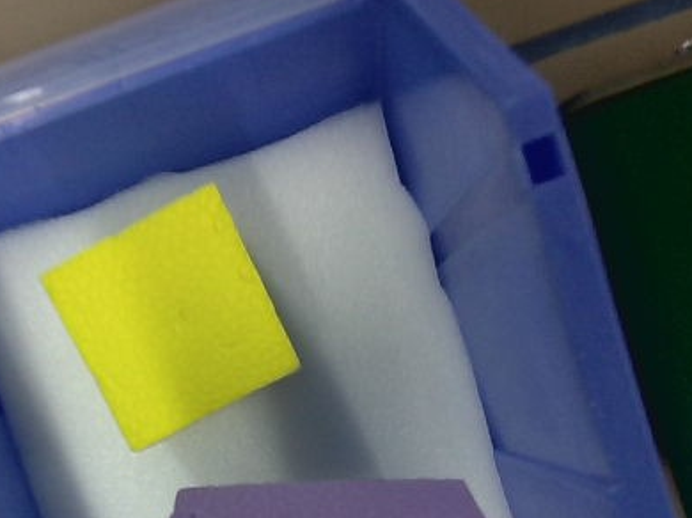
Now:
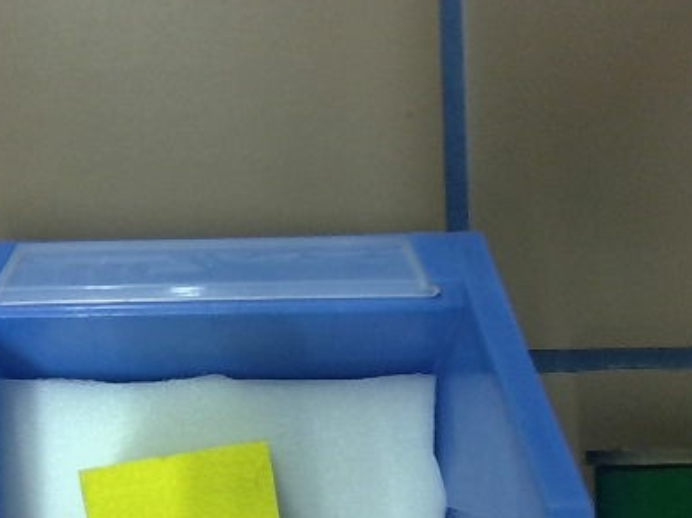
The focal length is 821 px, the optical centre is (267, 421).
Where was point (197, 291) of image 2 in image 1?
[105, 71]
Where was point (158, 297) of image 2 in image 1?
[67, 91]
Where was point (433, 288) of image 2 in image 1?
out of view
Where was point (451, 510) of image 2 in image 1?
[434, 232]
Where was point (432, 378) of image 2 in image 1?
[377, 104]
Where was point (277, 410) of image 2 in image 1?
[231, 189]
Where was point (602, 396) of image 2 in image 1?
[561, 79]
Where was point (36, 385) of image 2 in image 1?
out of view
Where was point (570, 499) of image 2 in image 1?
[524, 94]
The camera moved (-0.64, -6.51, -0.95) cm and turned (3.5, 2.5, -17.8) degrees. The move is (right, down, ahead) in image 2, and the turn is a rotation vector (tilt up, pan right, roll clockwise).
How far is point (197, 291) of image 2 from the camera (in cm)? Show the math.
Same point in image 1: (105, 71)
Lens distortion: small
Without the rotation = (105, 71) rotated by (-3.5, -2.5, 17.8) degrees = (178, 89)
Shift in y = 89 − 291 = -202 px
Pixels from centre = 89 − 421 = -332 px
Depth = (focal length × move down − pixels from centre × move ahead) ÷ shift = (821 × (-6.51) − (-332) × (-0.95)) ÷ (-202) = (-5344.71 − 315.4) ÷ (-202) = -5660.11 ÷ (-202) = 28.0 cm
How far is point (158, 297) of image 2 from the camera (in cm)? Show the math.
Same point in image 1: (67, 91)
Lens distortion: small
Without the rotation = (67, 91) rotated by (-3.5, -2.5, 17.8) degrees = (136, 95)
Shift in y = 95 − 297 = -202 px
Pixels from centre = 95 − 421 = -326 px
Depth = (focal length × move down − pixels from centre × move ahead) ÷ shift = (821 × (-6.51) − (-326) × (-0.95)) ÷ (-202) = (-5344.71 − 309.7) ÷ (-202) = -5654.41 ÷ (-202) = 28.0 cm
